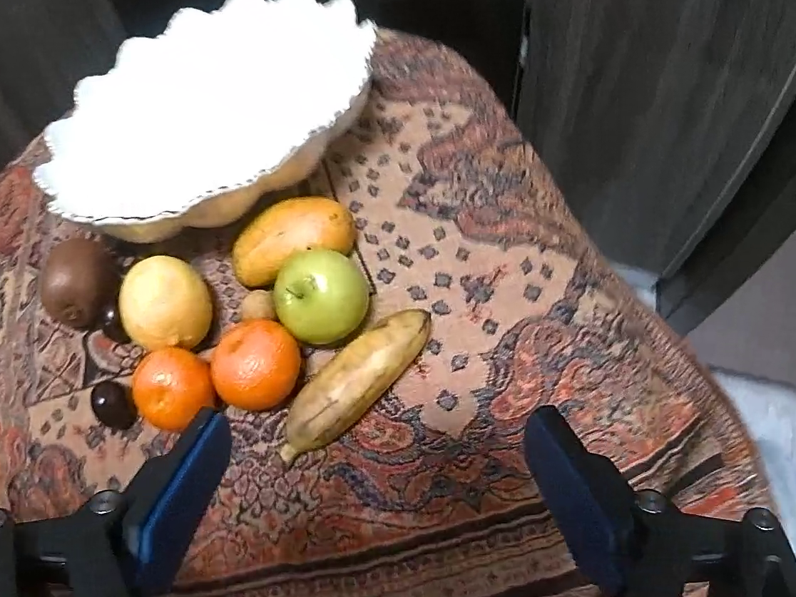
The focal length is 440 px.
Query: For my lab report, what is the width of the banana (mm)? Leave out the unit.
Result: 29
Query: Give me the depth of the patterned cloth. Measure in mm. Leave out the unit.
Result: 175
Query: Tell me how long the banana is, end to end. Measure in mm. Leave out the unit.
Result: 103
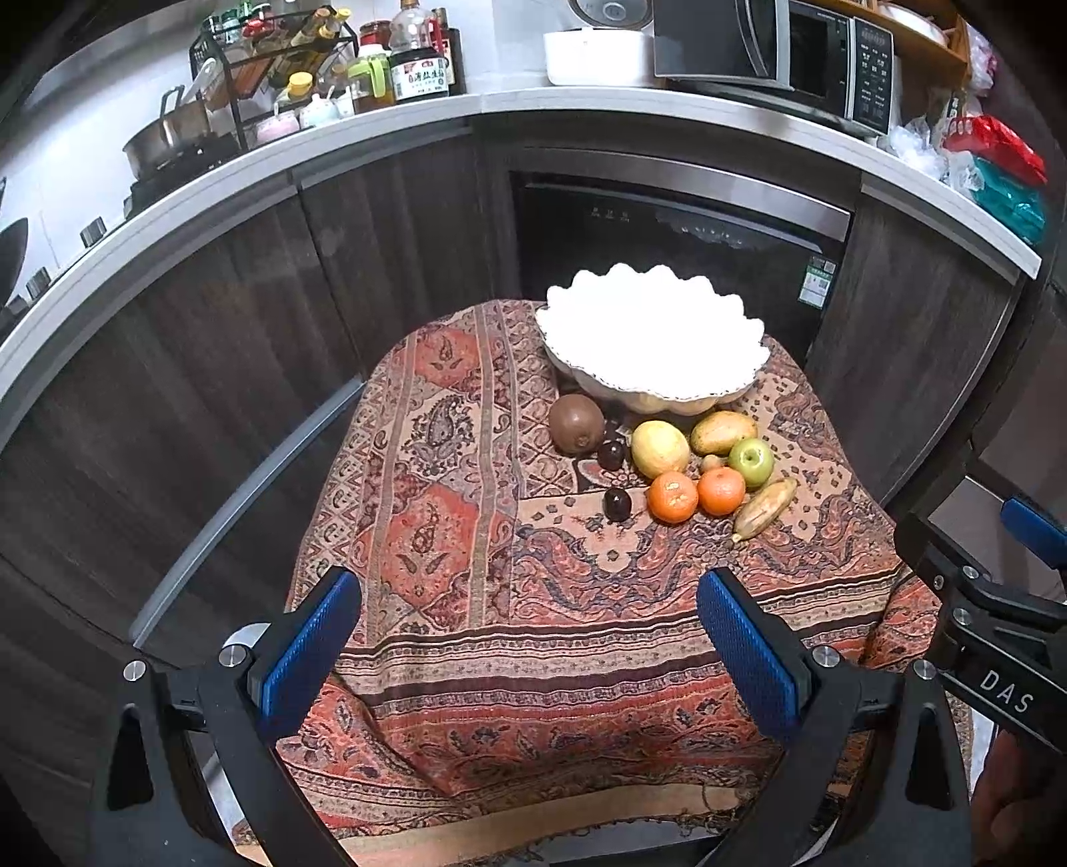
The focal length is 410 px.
Query: For my lab report, what is the width of the lemon (mm)? Leave out the unit.
Result: 55
Query: Give me the depth of the dark round fruit near (617,501). Measure in mm. Leave out the unit.
Result: 359
